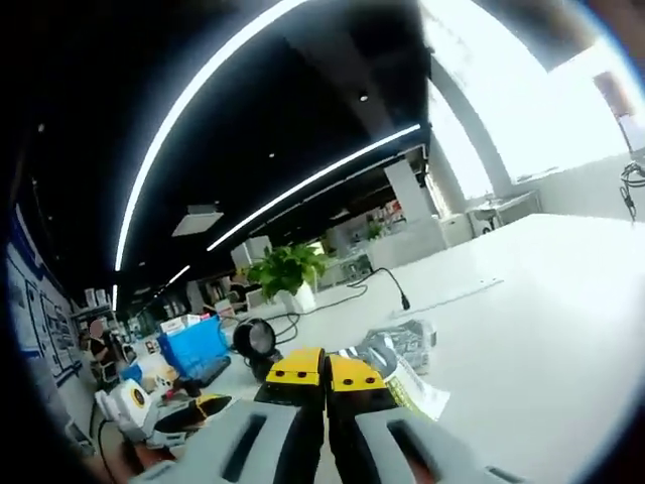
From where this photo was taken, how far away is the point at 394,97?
2.531 m
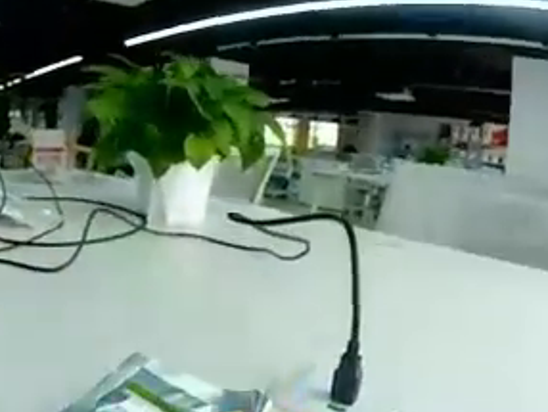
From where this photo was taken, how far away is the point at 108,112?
0.598 m
